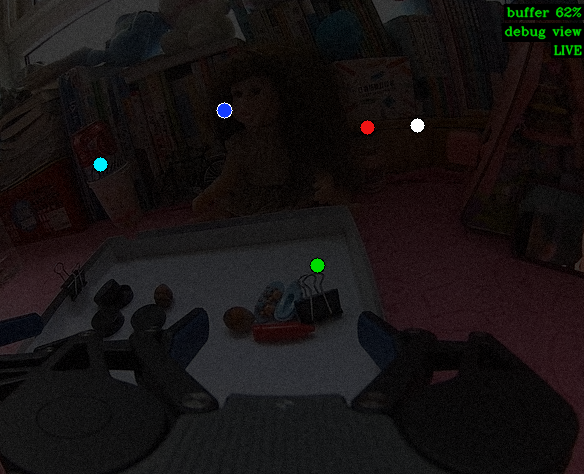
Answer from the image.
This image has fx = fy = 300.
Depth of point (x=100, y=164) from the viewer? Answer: 386 millimetres
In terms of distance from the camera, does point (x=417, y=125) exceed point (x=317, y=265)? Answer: Yep
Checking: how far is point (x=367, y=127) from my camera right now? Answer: 417 millimetres
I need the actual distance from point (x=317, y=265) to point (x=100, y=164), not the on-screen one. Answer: 359 millimetres
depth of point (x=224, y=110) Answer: 365 millimetres
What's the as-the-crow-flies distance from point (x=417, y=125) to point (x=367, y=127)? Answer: 79 millimetres
